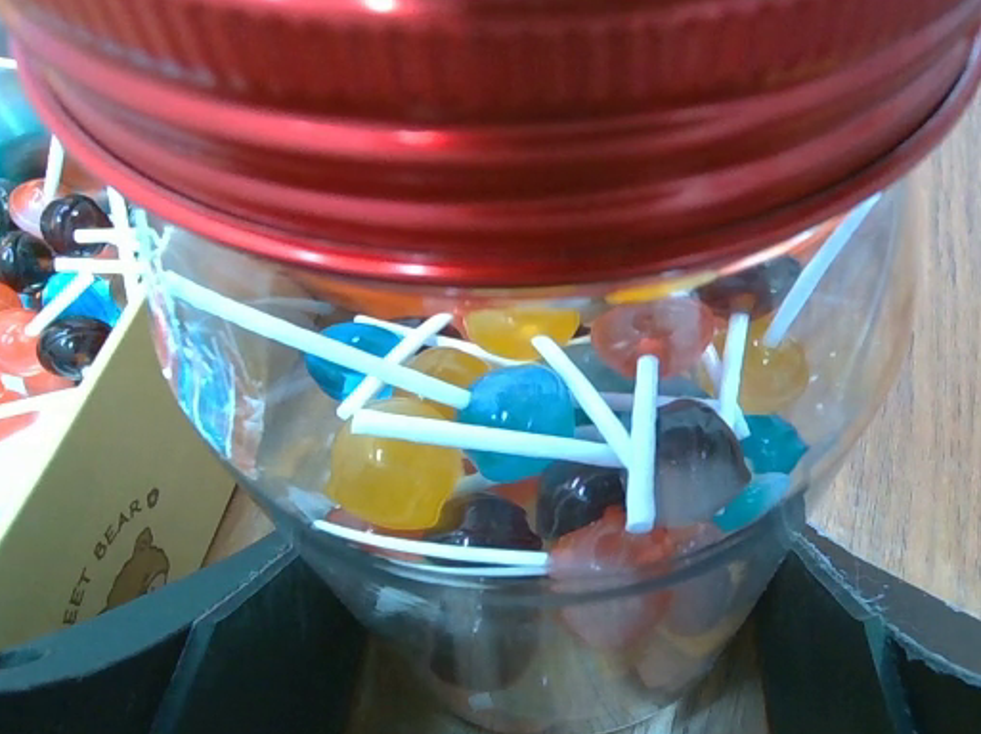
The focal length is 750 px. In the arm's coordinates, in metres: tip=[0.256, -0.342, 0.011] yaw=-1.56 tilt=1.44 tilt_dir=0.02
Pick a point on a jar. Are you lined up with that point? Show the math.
Jar: pixel (534, 497)
Spot straight below the gripper: (564, 526)
Gap right in the image ≈ 0.004 m
Gap up in the image ≈ -0.031 m (as if seen from straight overhead; perspective puts the point's pixel above the landing spot)
Image right, in the arm's axes = (cos(yaw), sin(yaw)) = (cos(-1.56), sin(-1.56)) = (0.011, -1.000)
Image up, in the arm's axes = (-sin(yaw), cos(yaw)) = (1.000, 0.011)
Move = gap right × image right + gap up × image up = 0.004 × (0.011, -1.000) + (-0.031) × (1.000, 0.011) = (-0.031, -0.004) m
Goal = tip + move = (0.256, -0.342) + (-0.031, -0.004) = (0.225, -0.346) m
Length of the move = √((-0.031)² + (-0.004)²) = 0.031 m
Lined up (within 0.02 m)? 0.031 ≥ 0.02, so no
